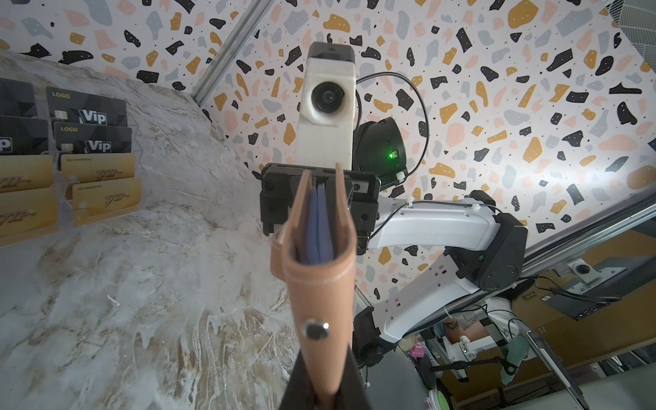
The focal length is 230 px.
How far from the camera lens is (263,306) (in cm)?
46.4

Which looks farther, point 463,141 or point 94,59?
point 463,141

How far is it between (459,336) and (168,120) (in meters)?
1.375

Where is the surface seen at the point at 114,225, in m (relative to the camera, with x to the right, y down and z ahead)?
(-0.303, 0.013, 0.334)

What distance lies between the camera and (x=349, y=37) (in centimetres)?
65.6

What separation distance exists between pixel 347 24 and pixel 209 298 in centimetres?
72.8

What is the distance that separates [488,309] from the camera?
77.5cm

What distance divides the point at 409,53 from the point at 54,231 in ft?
2.625

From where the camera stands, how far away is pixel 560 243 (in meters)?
0.638

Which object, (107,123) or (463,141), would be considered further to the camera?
(463,141)

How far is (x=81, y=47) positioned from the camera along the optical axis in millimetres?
443

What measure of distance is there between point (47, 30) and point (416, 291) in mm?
768

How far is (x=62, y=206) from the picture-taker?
27.3 centimetres

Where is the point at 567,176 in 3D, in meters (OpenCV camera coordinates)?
(0.667, -0.101, 0.631)

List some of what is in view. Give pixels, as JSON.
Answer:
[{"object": "clear tiered stand", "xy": [67, 188]}]

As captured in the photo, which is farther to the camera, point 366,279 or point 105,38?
point 366,279

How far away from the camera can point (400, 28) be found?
63.0 cm

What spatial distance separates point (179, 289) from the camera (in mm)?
355
